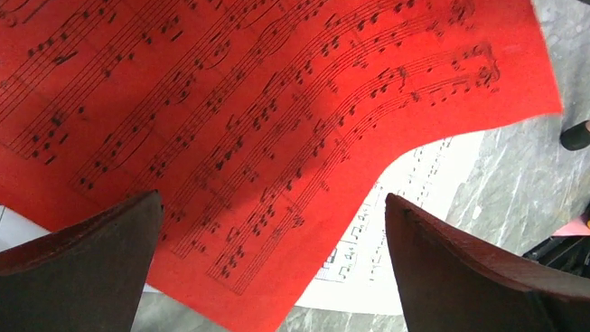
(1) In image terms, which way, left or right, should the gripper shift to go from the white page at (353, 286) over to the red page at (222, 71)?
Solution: left
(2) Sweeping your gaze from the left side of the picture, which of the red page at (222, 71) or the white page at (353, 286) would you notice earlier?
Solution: the red page
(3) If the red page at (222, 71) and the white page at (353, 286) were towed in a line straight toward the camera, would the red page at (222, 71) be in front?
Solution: yes
